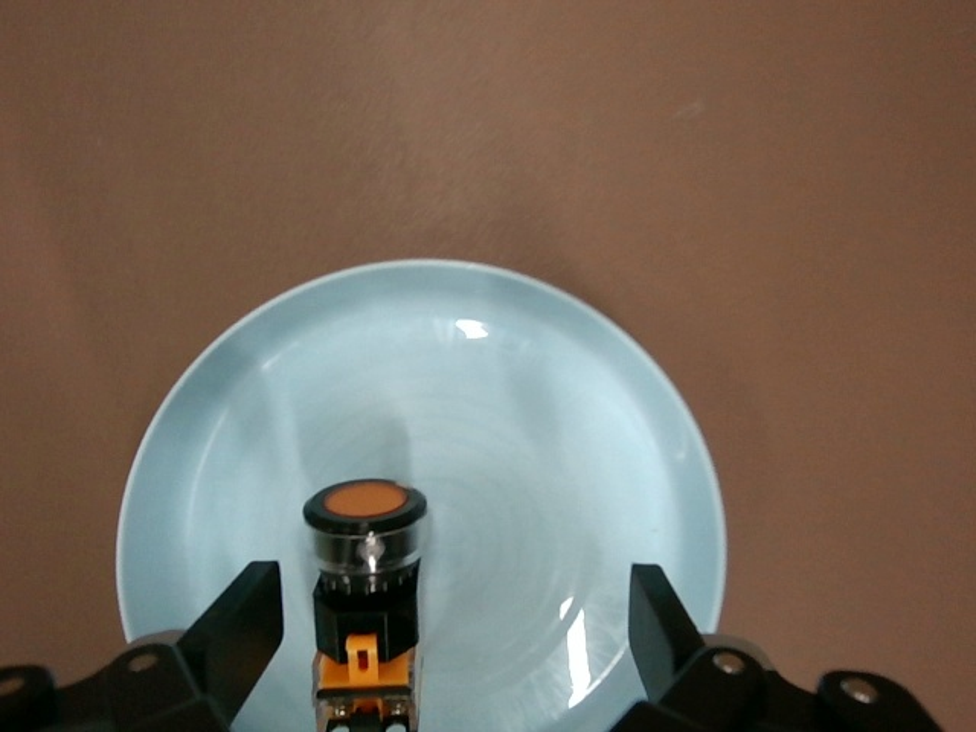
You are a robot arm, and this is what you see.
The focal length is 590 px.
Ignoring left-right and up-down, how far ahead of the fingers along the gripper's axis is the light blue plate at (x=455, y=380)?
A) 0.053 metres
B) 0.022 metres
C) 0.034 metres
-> C
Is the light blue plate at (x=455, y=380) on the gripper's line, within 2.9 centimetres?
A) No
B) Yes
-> A
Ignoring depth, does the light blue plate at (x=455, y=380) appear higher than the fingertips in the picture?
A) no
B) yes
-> B
